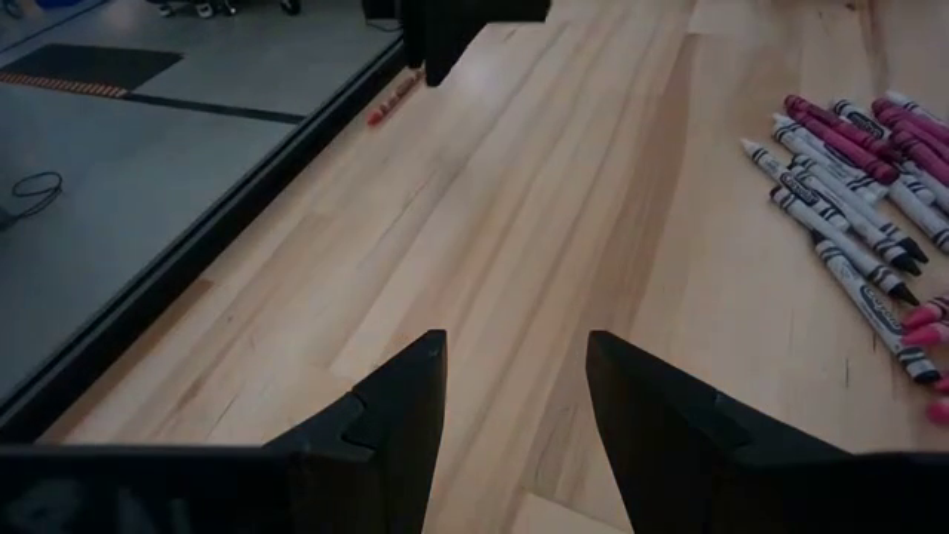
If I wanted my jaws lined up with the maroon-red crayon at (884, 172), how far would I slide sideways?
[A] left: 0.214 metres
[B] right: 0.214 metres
B
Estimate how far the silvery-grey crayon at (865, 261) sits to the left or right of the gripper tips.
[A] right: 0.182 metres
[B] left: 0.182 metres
A
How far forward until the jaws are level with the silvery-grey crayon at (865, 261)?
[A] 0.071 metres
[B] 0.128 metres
B
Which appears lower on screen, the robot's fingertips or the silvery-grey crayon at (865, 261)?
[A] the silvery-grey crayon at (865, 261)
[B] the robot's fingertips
B
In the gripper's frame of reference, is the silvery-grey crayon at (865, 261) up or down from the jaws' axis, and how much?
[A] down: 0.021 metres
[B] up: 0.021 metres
A
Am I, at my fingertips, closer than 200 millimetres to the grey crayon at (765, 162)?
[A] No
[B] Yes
A
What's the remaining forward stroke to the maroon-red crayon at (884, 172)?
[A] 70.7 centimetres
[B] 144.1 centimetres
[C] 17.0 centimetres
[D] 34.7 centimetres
C
